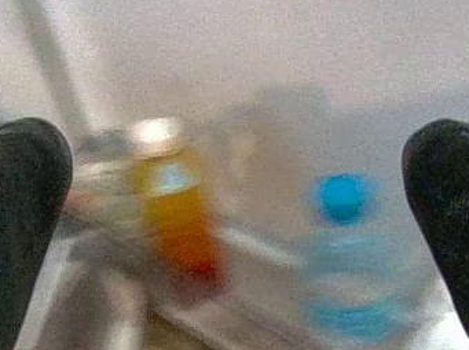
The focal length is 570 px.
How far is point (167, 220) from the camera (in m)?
0.45
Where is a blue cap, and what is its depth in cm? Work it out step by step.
Location: (344, 195)
Endpoints: (345, 173), (345, 223)
Apparent span = 223 - 173 = 50 px
True span ≈ 2.8 cm
Distance from the camera = focal length * true span / apparent span = 570 * 2.8 / 50 = 31.9 cm
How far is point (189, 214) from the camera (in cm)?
45.3
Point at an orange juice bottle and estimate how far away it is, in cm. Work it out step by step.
Location: (167, 164)
Endpoints: (143, 205), (204, 194)
Apparent span = sqrt((204 - 143)^2 + (205 - 194)^2) = 62 px
True span ≈ 4.9 cm
Distance from the camera = focal length * true span / apparent span = 570 * 4.9 / 62 = 45.0 cm
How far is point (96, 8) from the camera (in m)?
0.55
